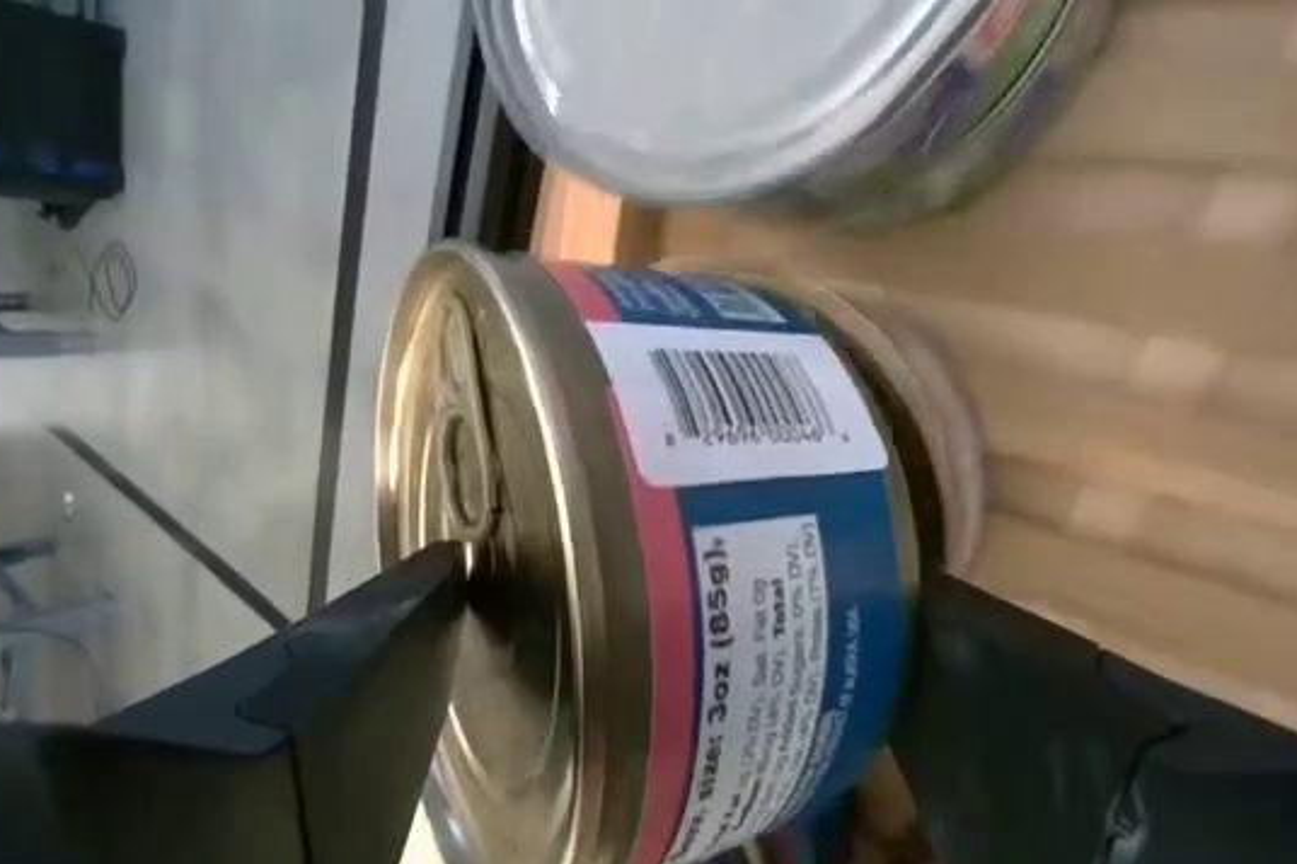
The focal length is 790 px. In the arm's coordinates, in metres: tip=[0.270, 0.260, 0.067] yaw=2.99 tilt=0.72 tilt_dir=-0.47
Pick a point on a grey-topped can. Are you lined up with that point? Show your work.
Grey-topped can: at (753, 98)
Spot straight below the gripper: (662, 578)
Offset right in the picture: about 0.009 m
Offset up in the picture: about 0.064 m
Picture right, in the arm's axes = (cos(yaw), sin(yaw)) = (cos(2.99), sin(2.99)) = (-0.989, 0.151)
Picture up, in the arm's axes = (-sin(yaw), cos(yaw)) = (-0.151, -0.989)
Move = offset right * picture right + offset up * picture up = 0.009 * (-0.989, 0.151) + 0.064 * (-0.151, -0.989) = (-0.019, -0.062) m
New position = tip + move = (0.270, 0.260) + (-0.019, -0.062) = (0.251, 0.198) m
Length of the move = sqrt((-0.019)^2 + (-0.062)^2) = 0.065 m
Lined up (within 0.02 m)? 0.065 >= 0.02, so no
